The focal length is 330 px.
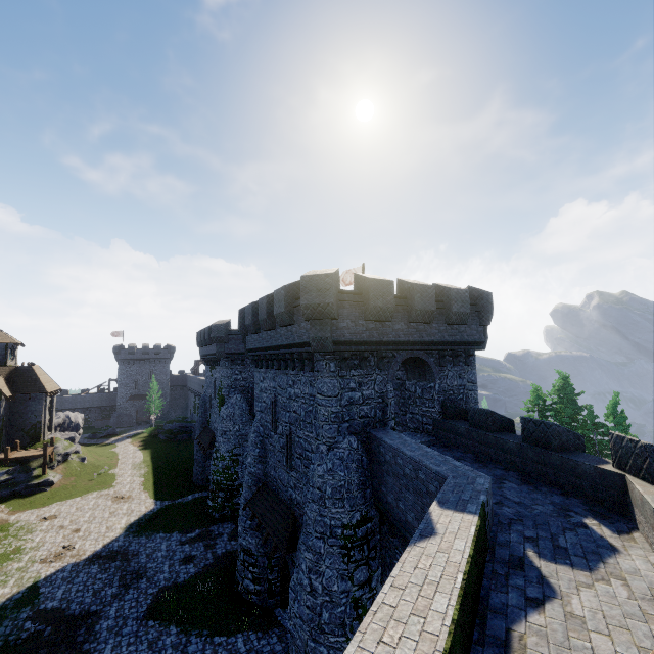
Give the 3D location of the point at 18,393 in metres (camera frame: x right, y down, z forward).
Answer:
(-34.98, 7.60, 37.12)

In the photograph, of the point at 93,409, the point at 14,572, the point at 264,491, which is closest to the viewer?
the point at 264,491

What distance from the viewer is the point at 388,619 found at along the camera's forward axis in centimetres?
399

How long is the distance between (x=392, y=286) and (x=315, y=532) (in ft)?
34.8

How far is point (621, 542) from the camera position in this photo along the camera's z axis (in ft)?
23.8

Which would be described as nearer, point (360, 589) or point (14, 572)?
point (360, 589)

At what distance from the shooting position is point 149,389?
6531 centimetres

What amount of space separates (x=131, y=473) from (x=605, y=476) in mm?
45419

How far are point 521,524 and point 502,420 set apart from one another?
587 cm

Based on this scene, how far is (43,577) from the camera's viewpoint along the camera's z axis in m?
20.3

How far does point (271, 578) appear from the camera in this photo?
18000 millimetres

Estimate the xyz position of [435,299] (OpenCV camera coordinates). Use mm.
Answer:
(5497, -1368, 16516)

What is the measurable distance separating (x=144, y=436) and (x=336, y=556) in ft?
190

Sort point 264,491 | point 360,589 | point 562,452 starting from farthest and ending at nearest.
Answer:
point 264,491
point 360,589
point 562,452

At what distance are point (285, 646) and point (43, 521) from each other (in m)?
25.0

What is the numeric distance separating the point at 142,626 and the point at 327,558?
12.5 m

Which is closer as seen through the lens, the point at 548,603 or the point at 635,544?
the point at 548,603

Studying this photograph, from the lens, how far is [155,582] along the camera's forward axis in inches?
797

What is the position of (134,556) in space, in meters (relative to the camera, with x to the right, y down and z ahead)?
(-13.47, 16.05, 22.88)

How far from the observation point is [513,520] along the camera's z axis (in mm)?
8297

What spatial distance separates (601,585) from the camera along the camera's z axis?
5934 mm

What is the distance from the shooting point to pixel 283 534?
15.0m

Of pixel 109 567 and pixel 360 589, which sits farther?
pixel 109 567
